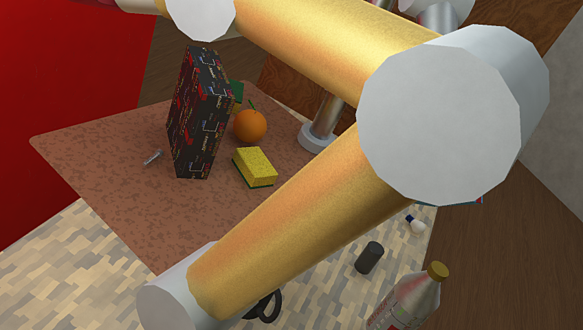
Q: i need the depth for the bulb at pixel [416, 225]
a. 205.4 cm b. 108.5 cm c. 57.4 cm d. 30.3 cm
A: b. 108.5 cm
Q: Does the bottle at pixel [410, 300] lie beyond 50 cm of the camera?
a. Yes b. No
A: a. Yes
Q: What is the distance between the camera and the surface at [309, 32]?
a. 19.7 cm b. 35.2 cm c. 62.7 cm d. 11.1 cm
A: b. 35.2 cm
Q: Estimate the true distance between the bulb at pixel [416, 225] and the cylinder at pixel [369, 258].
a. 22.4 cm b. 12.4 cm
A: a. 22.4 cm
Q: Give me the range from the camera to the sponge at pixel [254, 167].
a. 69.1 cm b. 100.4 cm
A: b. 100.4 cm
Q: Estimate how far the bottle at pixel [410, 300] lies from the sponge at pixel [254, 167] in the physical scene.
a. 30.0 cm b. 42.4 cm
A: b. 42.4 cm
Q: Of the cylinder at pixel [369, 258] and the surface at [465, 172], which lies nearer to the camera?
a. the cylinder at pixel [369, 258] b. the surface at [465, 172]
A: b. the surface at [465, 172]
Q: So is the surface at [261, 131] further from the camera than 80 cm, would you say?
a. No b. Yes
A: b. Yes
